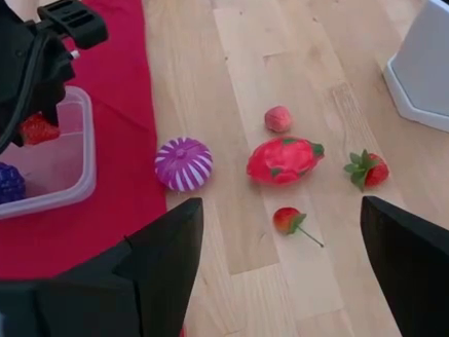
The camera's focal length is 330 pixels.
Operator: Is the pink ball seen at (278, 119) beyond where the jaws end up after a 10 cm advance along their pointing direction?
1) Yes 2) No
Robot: 1
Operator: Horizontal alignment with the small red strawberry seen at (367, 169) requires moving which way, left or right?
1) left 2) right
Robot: 2
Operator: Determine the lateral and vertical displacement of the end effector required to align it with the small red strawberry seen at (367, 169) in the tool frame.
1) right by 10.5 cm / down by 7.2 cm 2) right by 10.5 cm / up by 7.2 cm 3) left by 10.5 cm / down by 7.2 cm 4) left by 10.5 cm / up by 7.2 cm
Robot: 1
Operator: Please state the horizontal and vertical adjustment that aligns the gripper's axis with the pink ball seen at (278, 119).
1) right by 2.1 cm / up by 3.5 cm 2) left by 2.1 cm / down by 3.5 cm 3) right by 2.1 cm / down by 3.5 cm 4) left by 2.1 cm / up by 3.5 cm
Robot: 3
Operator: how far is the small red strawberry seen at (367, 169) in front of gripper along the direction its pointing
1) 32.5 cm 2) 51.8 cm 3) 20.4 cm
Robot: 3
